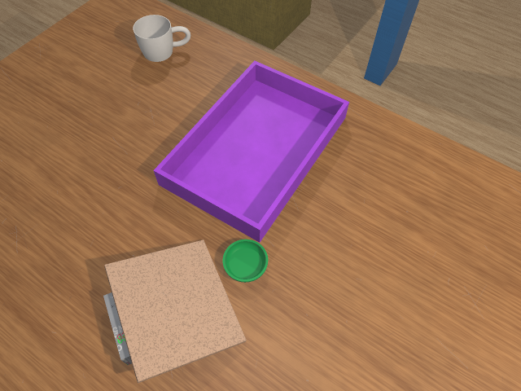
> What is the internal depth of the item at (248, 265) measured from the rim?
1.2 centimeters
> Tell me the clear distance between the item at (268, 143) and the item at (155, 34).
15.3 centimeters
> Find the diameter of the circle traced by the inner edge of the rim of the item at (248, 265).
6.0 centimeters
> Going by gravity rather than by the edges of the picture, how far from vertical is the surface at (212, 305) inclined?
74°
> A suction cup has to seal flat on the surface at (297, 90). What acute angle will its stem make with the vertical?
90°
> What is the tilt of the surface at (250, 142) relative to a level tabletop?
0°
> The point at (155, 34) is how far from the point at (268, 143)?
35.7 centimeters
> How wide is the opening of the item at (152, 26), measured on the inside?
7.0 centimeters
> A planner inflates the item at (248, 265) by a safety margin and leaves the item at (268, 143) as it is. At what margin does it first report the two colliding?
0.8 centimeters
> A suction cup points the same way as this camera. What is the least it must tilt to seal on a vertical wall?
58°
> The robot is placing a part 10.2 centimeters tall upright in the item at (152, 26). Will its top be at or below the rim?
nope
